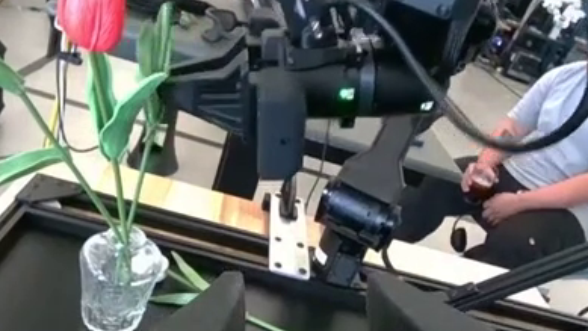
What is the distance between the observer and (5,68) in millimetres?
295

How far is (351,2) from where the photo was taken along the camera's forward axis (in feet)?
1.05

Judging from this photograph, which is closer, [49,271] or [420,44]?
[420,44]

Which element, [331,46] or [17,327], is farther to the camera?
[17,327]

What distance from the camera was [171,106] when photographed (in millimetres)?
341

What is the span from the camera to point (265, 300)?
53.8 cm

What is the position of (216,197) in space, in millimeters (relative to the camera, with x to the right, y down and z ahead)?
(-111, 46, 691)

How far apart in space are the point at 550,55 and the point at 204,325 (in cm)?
518.6

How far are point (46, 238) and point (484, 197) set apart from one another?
1.59 metres

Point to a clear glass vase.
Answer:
(123, 281)

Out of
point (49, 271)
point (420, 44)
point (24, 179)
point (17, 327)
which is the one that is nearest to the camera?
point (420, 44)

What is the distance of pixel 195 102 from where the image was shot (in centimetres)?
33.7

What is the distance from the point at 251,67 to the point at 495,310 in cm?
50.0

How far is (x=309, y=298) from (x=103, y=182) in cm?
30.0

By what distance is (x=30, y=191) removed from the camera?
0.54m

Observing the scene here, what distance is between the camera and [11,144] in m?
2.10

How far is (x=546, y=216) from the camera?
59.77 inches

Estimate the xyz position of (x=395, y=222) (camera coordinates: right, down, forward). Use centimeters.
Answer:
(10.7, 6.2, 52.6)
